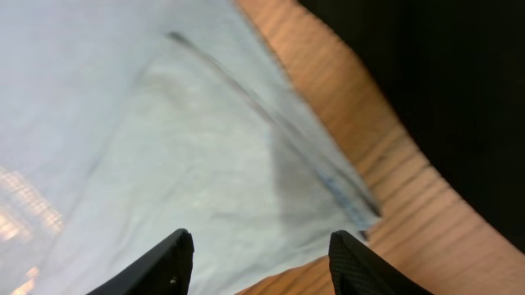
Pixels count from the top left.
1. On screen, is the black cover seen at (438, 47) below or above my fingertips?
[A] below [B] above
[B] above
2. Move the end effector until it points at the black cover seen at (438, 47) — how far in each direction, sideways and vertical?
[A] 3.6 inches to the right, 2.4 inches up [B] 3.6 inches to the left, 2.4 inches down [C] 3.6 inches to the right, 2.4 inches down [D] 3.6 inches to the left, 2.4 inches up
[A] 3.6 inches to the right, 2.4 inches up
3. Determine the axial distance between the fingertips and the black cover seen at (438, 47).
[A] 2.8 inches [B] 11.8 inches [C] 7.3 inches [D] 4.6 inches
[A] 2.8 inches
